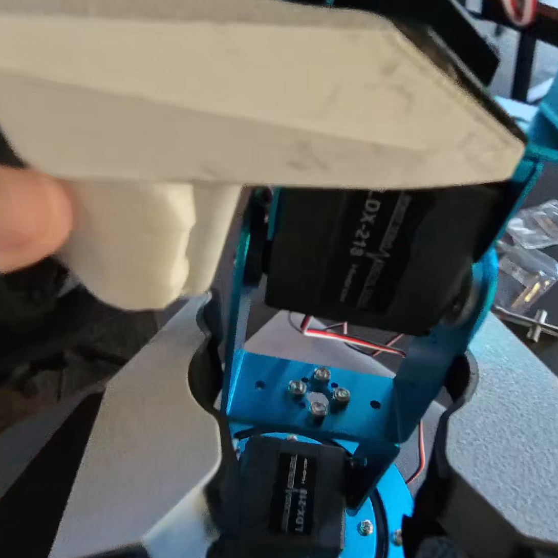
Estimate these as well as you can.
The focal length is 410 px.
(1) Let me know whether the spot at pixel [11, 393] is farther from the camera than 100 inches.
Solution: No
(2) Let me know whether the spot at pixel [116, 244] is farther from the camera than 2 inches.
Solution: Yes
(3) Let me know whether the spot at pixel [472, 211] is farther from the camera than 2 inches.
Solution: Yes
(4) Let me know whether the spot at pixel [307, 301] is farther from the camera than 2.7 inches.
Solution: Yes
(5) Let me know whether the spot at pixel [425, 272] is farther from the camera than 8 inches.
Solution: No
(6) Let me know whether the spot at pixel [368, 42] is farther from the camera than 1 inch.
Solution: Yes
